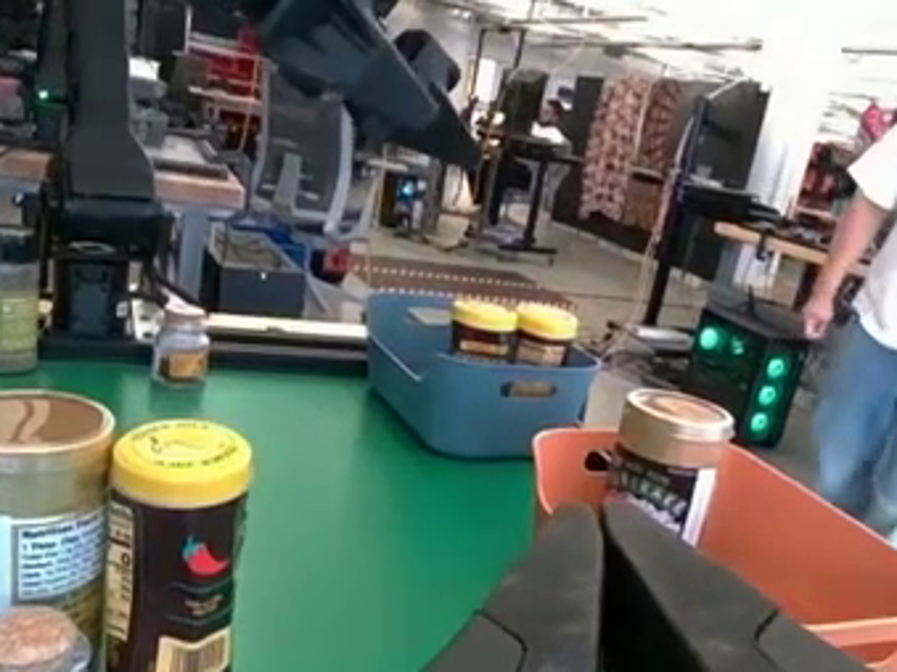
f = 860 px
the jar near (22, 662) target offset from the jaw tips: Left by 16.1 cm, down by 11.4 cm, forward by 12.7 cm
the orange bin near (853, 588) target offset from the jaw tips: Right by 17.1 cm, down by 18.7 cm, forward by 28.4 cm
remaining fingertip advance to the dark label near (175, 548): 17.0 cm
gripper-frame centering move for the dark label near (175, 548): Left by 12.6 cm, down by 9.8 cm
